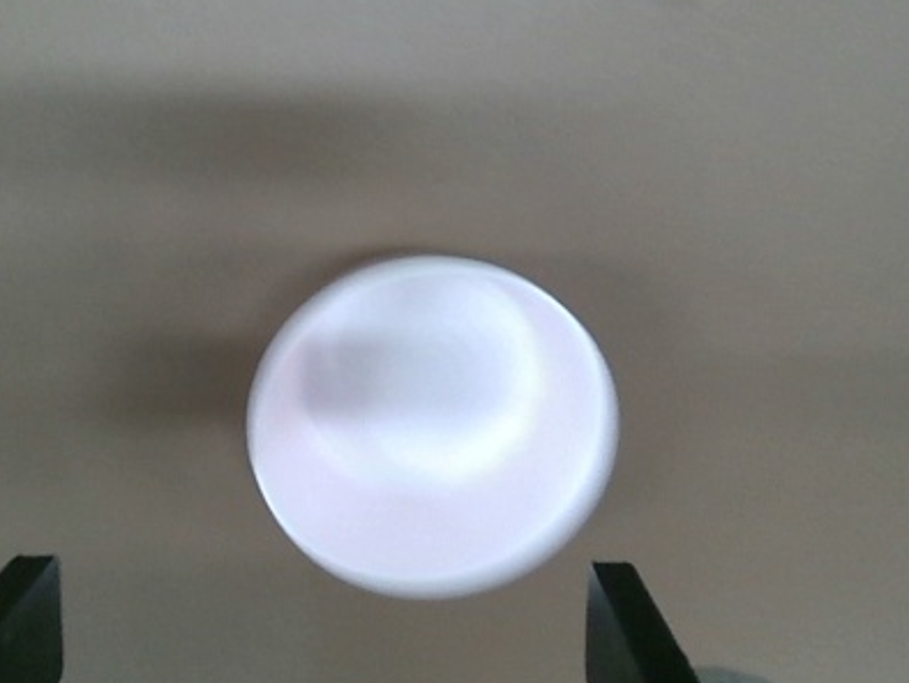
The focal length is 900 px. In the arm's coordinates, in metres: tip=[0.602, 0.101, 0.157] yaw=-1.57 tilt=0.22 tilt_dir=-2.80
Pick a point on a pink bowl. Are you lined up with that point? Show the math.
Pink bowl: pixel (434, 425)
Going straight down, the gripper lands at: (318, 274)
Error right in the image ≈ 0.042 m
Error up in the image ≈ -0.063 m
Image right, in the arm's axes = (cos(yaw), sin(yaw)) = (cos(-1.57), sin(-1.57)) = (0.001, -1.000)
Image up, in the arm's axes = (-sin(yaw), cos(yaw)) = (1.000, 0.001)
Move = error right × image right + error up × image up = 0.042 × (0.001, -1.000) + (-0.063) × (1.000, 0.001) = (-0.063, -0.042) m
Goal = tip + move = (0.602, 0.101) + (-0.063, -0.042) = (0.539, 0.059) m
Distance to move = √((-0.063)² + (-0.042)²) = 0.076 m
Lined up (within 0.02 m)? 0.076 ≥ 0.02, so no
